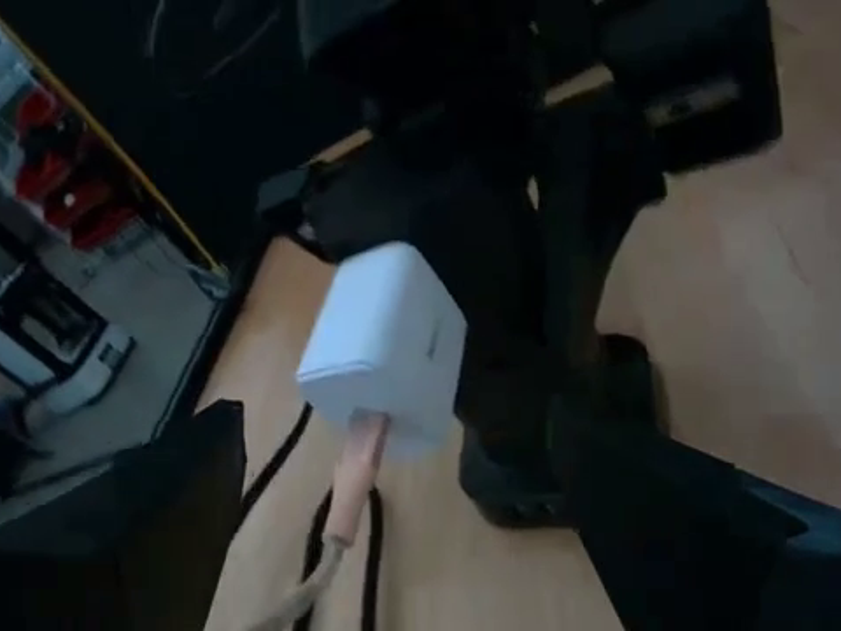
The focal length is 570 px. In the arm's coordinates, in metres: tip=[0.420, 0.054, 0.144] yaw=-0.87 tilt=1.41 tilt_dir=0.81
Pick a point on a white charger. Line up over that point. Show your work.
White charger: pixel (381, 351)
Spot straight below the gripper: below the image
Gap right in the image ~ -0.003 m
Gap up in the image ~ 0.030 m
Image right, in the arm's axes = (cos(yaw), sin(yaw)) = (cos(-0.87), sin(-0.87)) = (0.645, -0.764)
Image up, in the arm's axes = (-sin(yaw), cos(yaw)) = (0.764, 0.645)
Move = gap right * image right + gap up * image up = -0.003 * (0.645, -0.764) + 0.030 * (0.764, 0.645) = (0.021, 0.022) m
Target = tip + move = (0.420, 0.054) + (0.021, 0.022) = (0.441, 0.076) m
Distance to move = sqrt(0.021**2 + 0.022**2) = 0.030 m
Lined up before the move (within 0.02 m)? 0.030 >= 0.02, so no
